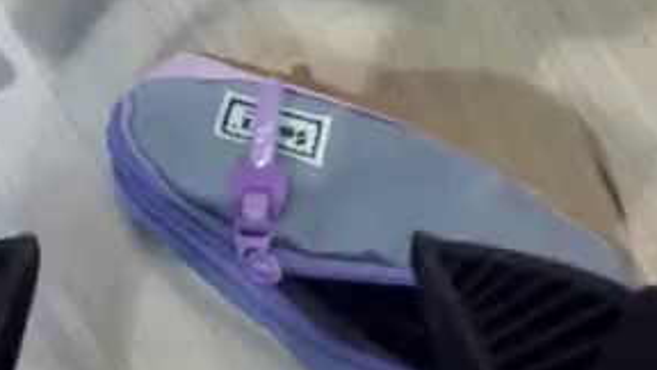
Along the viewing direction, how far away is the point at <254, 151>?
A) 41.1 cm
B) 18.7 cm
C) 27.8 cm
C
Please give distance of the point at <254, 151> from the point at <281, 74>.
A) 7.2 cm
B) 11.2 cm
A
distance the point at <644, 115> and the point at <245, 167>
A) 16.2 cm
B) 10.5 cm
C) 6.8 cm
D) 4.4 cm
A
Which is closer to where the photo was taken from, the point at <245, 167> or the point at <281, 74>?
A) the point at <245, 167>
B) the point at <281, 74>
A
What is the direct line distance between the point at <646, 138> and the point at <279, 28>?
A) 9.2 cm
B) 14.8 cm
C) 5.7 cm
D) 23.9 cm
B
